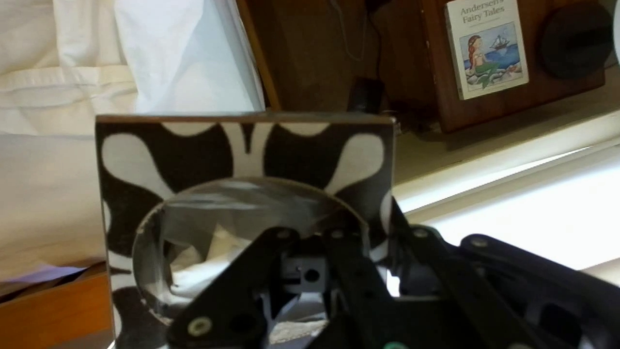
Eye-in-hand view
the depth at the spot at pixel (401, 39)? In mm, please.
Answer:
1227 mm.
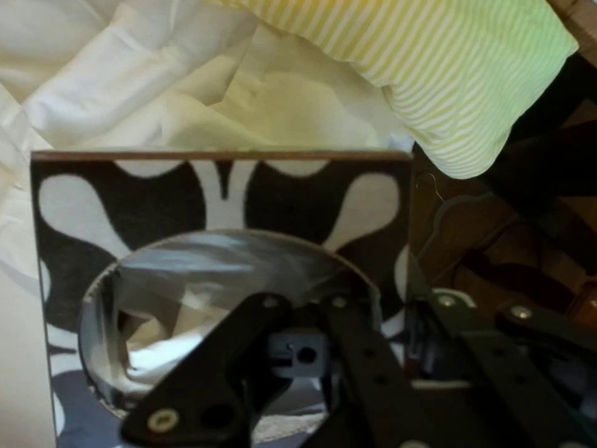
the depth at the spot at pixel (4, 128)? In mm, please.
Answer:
299 mm.
